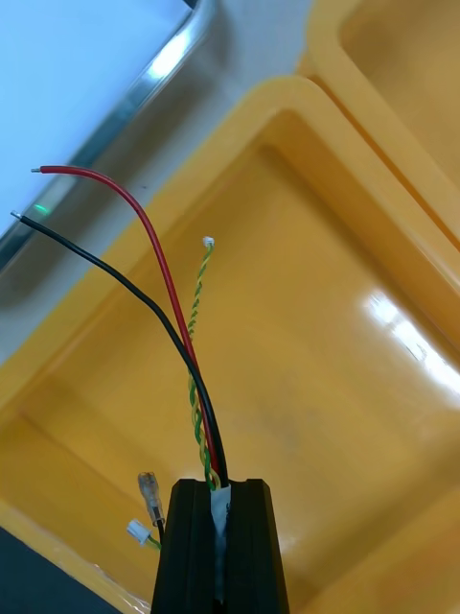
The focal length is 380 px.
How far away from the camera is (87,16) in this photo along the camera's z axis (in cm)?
22.4

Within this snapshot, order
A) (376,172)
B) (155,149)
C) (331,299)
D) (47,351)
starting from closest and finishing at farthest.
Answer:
1. (376,172)
2. (47,351)
3. (155,149)
4. (331,299)

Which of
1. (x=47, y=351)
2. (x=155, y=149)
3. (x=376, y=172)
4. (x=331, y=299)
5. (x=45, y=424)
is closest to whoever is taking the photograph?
(x=376, y=172)

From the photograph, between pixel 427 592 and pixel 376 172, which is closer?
pixel 376 172

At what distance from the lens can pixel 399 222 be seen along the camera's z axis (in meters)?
0.193

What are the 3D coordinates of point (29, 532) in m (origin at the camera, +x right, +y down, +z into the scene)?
(-0.120, 0.141, 0.233)

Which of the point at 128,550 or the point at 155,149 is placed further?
the point at 128,550

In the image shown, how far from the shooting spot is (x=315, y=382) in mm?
282

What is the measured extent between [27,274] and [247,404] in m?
0.184

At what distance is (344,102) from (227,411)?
0.213 metres

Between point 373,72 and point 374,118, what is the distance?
0.261 ft

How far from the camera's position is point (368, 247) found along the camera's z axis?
0.255 m

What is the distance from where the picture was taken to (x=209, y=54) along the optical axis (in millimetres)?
232

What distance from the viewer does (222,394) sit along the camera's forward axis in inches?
11.14

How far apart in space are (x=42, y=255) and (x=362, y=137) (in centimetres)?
21.3

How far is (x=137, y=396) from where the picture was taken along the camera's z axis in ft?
0.930

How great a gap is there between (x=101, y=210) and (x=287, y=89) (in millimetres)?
141

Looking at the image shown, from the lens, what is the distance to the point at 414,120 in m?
0.240

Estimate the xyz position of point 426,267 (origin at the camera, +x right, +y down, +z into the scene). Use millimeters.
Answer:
(112, -22, 206)

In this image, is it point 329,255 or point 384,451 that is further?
point 384,451

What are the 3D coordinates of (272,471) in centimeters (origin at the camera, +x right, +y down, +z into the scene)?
(4.0, 13.1, 29.9)

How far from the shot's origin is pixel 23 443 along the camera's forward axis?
0.889 feet

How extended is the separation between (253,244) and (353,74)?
0.113 m
